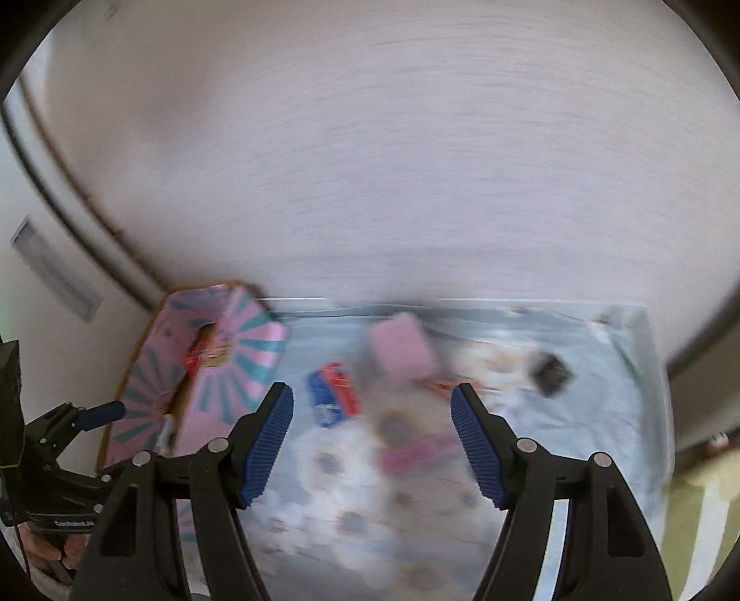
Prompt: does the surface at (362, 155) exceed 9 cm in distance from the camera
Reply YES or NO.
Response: YES.

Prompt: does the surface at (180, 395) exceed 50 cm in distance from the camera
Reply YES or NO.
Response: NO.

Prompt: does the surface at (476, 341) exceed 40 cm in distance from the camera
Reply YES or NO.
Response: NO.

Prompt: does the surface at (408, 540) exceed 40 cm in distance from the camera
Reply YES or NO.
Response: NO.

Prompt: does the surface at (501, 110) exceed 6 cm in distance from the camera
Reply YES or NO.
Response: YES.

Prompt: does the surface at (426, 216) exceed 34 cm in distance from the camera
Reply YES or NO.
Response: NO.

